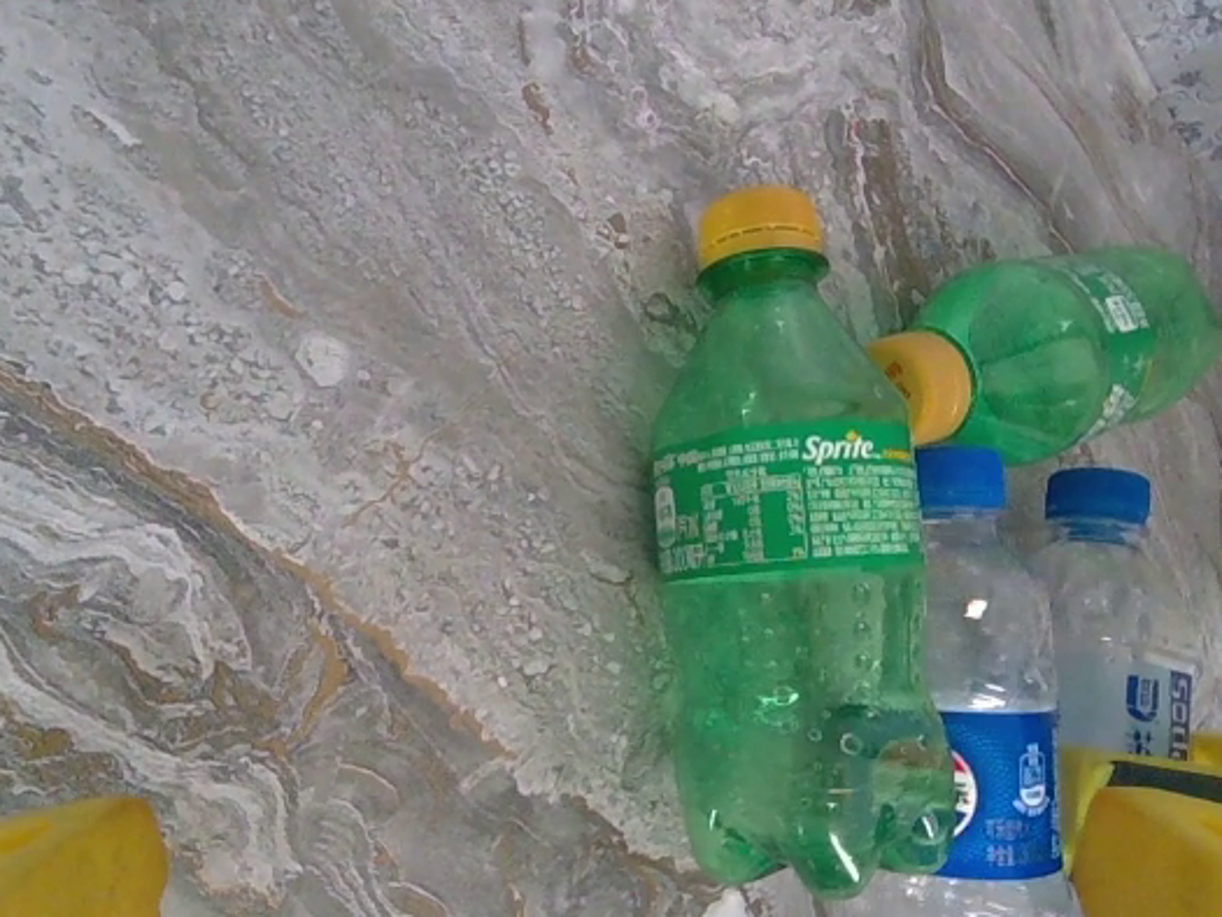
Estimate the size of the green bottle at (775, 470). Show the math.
Physical size: about 15.8 cm
Opposite edges: (741, 192), (829, 894)
Size in pixels = sqrt((829 - 741)^2 + (894 - 192)^2) = 707 px
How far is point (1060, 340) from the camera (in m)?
0.247
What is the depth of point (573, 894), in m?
0.215
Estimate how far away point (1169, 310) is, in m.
0.282
